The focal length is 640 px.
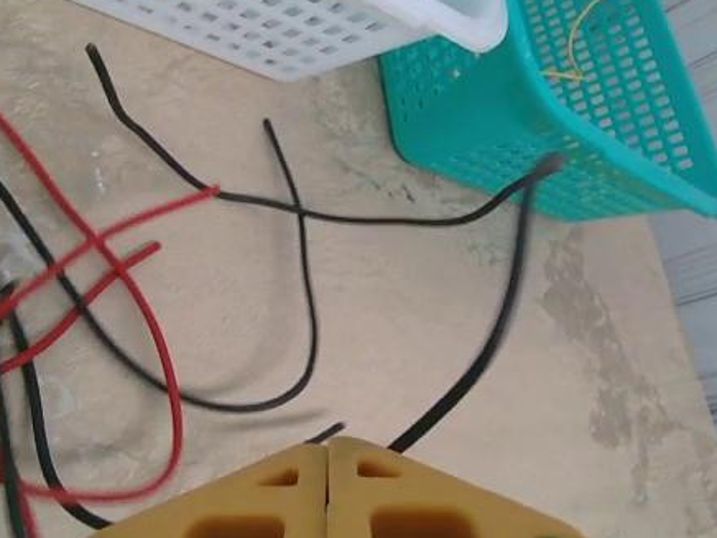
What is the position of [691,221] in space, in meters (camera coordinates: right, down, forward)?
(0.341, -0.050, 0.673)

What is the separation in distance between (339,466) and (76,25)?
228mm

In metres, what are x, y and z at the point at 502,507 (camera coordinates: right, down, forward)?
(0.016, 0.026, 0.073)

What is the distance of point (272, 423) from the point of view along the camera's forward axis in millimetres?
250

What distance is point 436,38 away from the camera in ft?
1.082

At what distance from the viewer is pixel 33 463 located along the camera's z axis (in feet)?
0.607

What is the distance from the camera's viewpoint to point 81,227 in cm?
21.7

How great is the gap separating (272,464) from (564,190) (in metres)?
0.351

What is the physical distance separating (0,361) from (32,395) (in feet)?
0.046

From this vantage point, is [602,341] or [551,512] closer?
[551,512]

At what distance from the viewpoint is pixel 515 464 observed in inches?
13.86

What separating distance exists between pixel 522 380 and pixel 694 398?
264 mm

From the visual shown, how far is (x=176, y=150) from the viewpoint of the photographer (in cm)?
25.9

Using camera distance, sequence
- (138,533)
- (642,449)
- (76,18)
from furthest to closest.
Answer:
(642,449), (76,18), (138,533)

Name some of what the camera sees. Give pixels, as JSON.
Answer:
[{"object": "black cable", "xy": [518, 255]}]

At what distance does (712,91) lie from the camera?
674 millimetres

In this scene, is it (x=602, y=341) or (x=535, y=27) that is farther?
(x=535, y=27)

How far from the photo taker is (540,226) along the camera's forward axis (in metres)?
0.467
